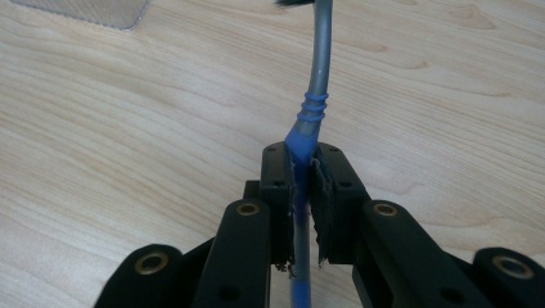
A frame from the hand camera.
What's the distance to the spot at pixel x=374, y=217 from the camera position?
(A) 1.8 inches
(B) 2.7 inches
-> B
What's the distance to the spot at pixel x=487, y=35 from the camera position?
(A) 18.4 inches
(B) 9.1 inches
(C) 4.5 inches
-> B
What's the distance to the toothbrush near x=319, y=63 from the camera position?
(A) 3.5 inches
(B) 1.9 inches
-> A
What's the distance to the spot at pixel x=27, y=18 from the camera position?
(A) 8.1 inches
(B) 4.5 inches
-> A
What's the distance to the wooden table near x=129, y=128 from the camera position?
(A) 7.2 inches
(B) 14.0 inches
-> A
What's the distance to the spot at pixel x=483, y=49 from the camera position?
(A) 5.4 inches
(B) 8.8 inches
(C) 14.6 inches
-> B
I'm trying to figure out how much farther back the spot at pixel x=82, y=73 is than the spot at pixel x=305, y=119. Any idea?
(A) 3.9 inches
(B) 7.0 inches
(C) 12.6 inches
(D) 22.6 inches
-> A
